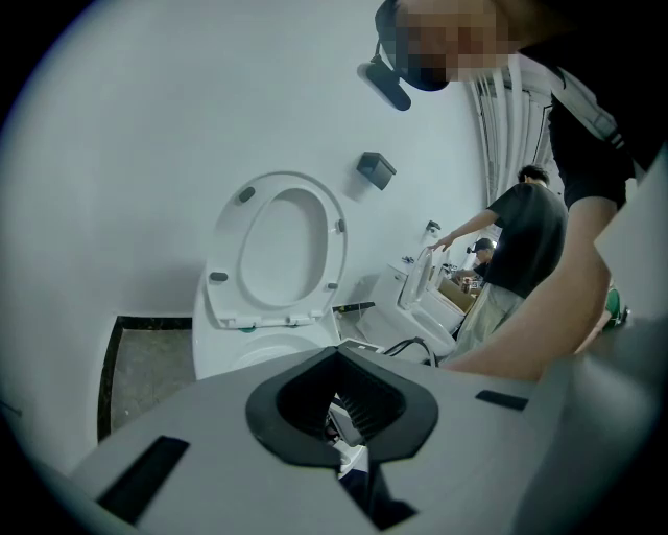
From the lens, the point at (381, 236) is about 109.2 centimetres away.
From the lens, the point at (231, 275) is about 32.4 centimetres away.
From the lens, the point at (264, 319) is about 41.4 centimetres away.
